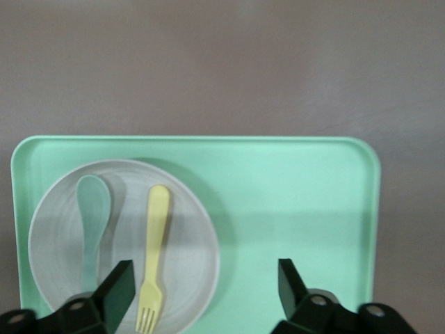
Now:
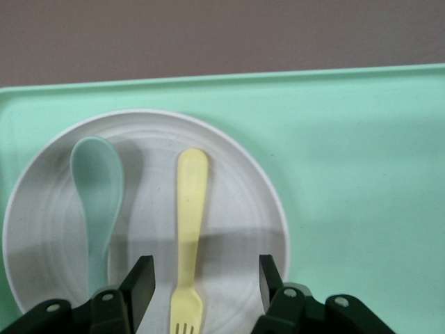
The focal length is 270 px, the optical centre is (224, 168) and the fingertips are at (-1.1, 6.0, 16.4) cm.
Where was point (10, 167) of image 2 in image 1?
[37, 189]
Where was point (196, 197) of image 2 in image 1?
[160, 219]
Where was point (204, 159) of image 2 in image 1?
[166, 193]
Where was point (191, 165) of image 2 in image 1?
[157, 196]
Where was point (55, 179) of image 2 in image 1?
[65, 199]
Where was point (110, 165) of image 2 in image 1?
[102, 194]
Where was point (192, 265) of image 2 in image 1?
[154, 265]
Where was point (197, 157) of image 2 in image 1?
[162, 191]
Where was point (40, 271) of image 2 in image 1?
[52, 261]
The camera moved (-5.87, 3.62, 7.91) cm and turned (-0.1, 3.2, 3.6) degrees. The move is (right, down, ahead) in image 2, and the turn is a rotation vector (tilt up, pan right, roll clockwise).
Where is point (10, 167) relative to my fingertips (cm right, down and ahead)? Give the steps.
Same point in image 1: (37, 189)
Lens distortion: small
Without the rotation = (37, 189) rotated by (0.1, -3.2, -3.6) degrees = (16, 202)
Disparity in y = 202 − 167 = 35 px
Pixels from centre = 202 − 168 = 34 px
Depth = (focal length × move down − pixels from centre × move ahead) / disparity = (270 × 3.62 − 34 × 7.91) / 35 = (977.4 − 268.94) / 35 = 708.46 / 35 = 20.2 cm
Right of the camera ≈ -16.2 cm
Down from the camera ≈ -0.1 cm
Offset = (right, down, depth) − fingertips = (-16.2, -0.1, 20.2) − (-1.1, 6.0, 16.4) = (-15.1, -6.1, 3.8) cm
Would the fingertips close on that exact spot? no
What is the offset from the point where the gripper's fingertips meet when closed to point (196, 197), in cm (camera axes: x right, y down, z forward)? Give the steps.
Same point in image 1: (160, 219)
Lens distortion: small
Without the rotation = (160, 219) rotated by (0.1, -3.2, -3.6) degrees = (147, 224)
Disparity in x = 147 − 196 = -49 px
Pixels from centre = 147 − 224 = -77 px
Depth = (focal length × move right − pixels from centre × move ahead) / disparity = (270 × (-5.87) − (-77) × 7.91) / (-49) = (-1584.9 − (-609.07)) / (-49) = -975.83 / (-49) = 19.9 cm
Right of the camera = (x − centre x) × depth / focal length = (196 − 224) × 19.9 / 270 = -2.1 cm
Down from the camera = (y − centre y) × depth / focal length = (197 − 168) × 19.9 / 270 = 2.1 cm
Offset = (right, down, depth) − fingertips = (-2.1, 2.1, 19.9) − (-1.1, 6.0, 16.4) = (-1.0, -3.9, 3.5) cm
Would the fingertips close on that exact spot? no
